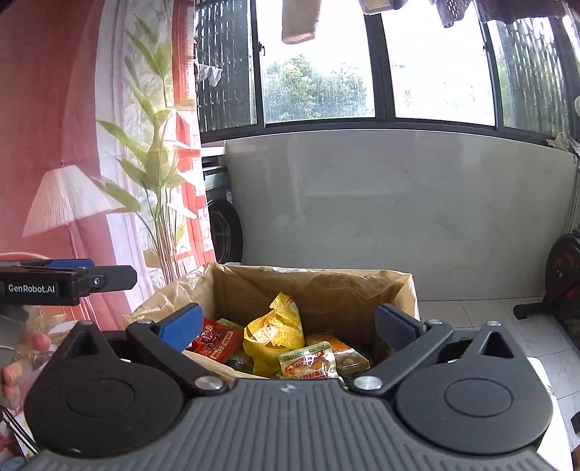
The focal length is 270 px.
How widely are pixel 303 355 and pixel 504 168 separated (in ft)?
5.016

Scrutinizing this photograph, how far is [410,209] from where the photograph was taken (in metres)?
1.335

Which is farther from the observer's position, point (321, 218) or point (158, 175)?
point (321, 218)

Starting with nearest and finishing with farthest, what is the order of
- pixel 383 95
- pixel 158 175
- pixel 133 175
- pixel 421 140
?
pixel 133 175, pixel 158 175, pixel 421 140, pixel 383 95

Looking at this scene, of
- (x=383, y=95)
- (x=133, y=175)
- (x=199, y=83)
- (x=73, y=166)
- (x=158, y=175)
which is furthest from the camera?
(x=199, y=83)

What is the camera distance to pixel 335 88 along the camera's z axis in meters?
1.369

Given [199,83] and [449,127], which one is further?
[199,83]

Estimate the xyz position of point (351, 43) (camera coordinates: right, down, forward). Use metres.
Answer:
(0.376, -1.145, 1.244)

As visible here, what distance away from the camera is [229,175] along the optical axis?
1.507 meters

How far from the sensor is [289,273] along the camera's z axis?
15.17 inches

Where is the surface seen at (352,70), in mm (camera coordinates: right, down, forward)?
(373, -972, 1308)

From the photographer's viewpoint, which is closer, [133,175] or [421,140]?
[133,175]

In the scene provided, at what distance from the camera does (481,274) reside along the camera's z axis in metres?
1.318

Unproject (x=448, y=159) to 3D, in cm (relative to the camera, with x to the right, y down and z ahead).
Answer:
(84.3, -42.0, 119.5)

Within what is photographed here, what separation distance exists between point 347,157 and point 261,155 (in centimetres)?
47.6

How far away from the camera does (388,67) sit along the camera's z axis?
1.239 meters

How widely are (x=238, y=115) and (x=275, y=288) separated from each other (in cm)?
149.9

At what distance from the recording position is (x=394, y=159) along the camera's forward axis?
1.280 meters

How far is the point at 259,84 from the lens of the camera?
1443 mm

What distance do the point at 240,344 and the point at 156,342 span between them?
0.968ft

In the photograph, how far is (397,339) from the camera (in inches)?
3.77

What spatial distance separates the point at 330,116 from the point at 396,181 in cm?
53.1

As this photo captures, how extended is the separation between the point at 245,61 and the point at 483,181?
1.593 metres
